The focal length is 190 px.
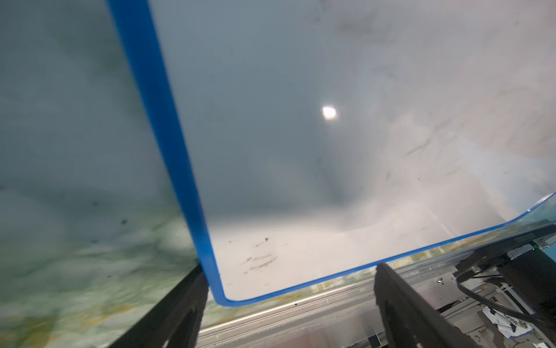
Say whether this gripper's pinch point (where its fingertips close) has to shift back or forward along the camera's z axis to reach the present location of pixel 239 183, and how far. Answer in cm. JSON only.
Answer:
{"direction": "back", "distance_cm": 3.1}

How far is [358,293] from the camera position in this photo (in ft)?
0.660

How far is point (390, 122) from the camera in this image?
66mm

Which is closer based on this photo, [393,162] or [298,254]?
[393,162]

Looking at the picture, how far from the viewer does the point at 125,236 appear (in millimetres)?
62

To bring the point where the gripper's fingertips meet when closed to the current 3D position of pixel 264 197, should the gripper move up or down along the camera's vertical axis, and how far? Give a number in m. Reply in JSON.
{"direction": "up", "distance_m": 0.039}

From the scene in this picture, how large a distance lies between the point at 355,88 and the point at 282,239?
6.9 cm

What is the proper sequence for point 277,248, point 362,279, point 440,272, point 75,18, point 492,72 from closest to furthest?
point 75,18
point 492,72
point 277,248
point 362,279
point 440,272

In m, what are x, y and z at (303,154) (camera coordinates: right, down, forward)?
(0.005, -0.003, 0.064)

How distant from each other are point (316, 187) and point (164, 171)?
51mm

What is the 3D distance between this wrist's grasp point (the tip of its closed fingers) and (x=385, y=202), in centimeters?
5.9

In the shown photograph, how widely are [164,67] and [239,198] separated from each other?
4.2cm

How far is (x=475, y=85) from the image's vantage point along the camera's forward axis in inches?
2.59

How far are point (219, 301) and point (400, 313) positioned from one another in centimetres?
9.2

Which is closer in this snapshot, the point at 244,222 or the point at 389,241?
the point at 244,222

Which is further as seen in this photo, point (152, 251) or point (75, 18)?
point (152, 251)

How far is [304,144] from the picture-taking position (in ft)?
0.204

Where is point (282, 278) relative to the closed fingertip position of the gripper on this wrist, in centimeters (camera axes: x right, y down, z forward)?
(-0.3, 1.5, 2.3)

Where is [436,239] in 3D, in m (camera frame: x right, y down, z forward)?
(0.121, 0.058, 0.158)

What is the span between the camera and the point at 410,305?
0.069 metres

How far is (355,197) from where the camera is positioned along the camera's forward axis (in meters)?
0.088

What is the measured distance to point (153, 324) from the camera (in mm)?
61

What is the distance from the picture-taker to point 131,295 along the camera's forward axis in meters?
0.085

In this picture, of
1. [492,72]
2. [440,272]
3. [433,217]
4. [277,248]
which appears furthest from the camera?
[440,272]

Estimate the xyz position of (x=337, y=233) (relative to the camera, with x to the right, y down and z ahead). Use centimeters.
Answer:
(2.7, 3.5, 10.4)

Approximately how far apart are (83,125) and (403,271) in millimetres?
252

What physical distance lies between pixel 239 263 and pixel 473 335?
1.503m
